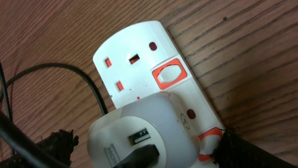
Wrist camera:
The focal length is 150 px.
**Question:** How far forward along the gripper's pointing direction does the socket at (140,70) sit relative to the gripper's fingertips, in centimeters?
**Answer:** 3.5

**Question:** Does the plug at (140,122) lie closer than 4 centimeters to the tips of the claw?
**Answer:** yes

